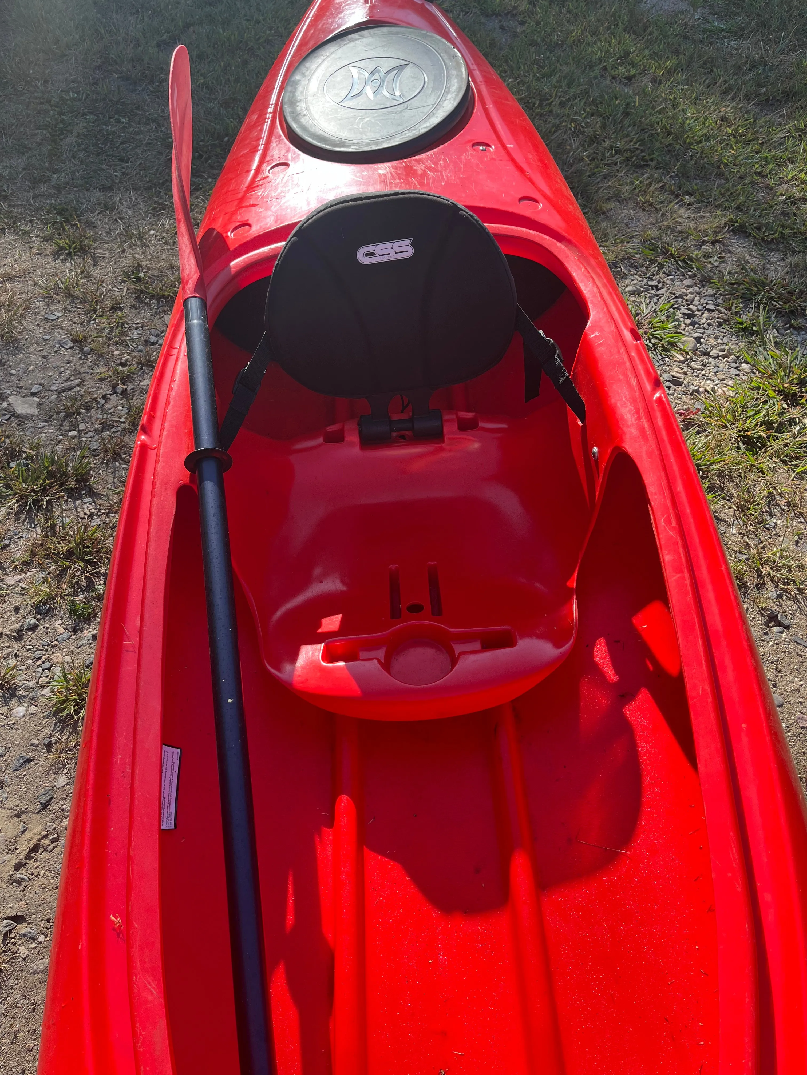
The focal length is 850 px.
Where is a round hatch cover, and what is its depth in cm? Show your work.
Location: (376, 92)
Edges: (283, 114), (466, 73)
Size in pixels = √((466 - 283)² + (114 - 73)²) = 188 px
Actual size ≈ 35.8 cm
Depth = focal length × actual size / size in pixels = 850 × 35.8 / 188 = 161.9 cm
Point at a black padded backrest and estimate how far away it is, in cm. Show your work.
Location: (388, 297)
Edges: (266, 312), (513, 284)
Size in pixels = √((513 - 266)² + (312 - 284)²) = 249 px
Actual size ≈ 36.1 cm
Depth = focal length × actual size / size in pixels = 850 × 36.1 / 249 = 123.2 cm
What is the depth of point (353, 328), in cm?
125.4
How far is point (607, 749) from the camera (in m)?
1.19
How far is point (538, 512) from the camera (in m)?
1.40
